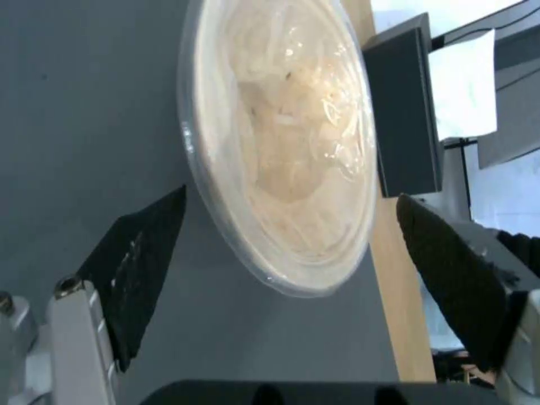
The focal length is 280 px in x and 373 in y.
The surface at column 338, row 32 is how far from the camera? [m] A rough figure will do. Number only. 0.21
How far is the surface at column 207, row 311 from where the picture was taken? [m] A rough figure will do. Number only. 0.18
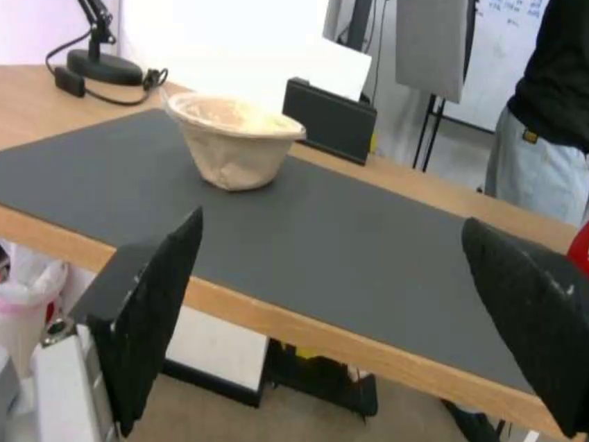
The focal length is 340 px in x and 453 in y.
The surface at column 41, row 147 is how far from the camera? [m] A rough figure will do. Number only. 0.38
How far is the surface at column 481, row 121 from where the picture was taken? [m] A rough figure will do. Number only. 2.71
